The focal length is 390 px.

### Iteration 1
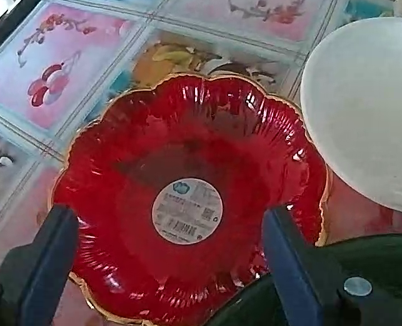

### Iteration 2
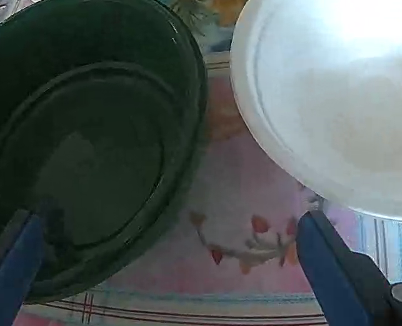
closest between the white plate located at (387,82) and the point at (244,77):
point at (244,77)
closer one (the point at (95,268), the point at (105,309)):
point at (95,268)
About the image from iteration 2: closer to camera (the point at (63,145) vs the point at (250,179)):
point at (250,179)
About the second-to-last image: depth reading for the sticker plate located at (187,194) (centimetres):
23.8
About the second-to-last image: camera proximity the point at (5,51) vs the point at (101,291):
point at (101,291)
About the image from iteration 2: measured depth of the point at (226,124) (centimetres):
21.4
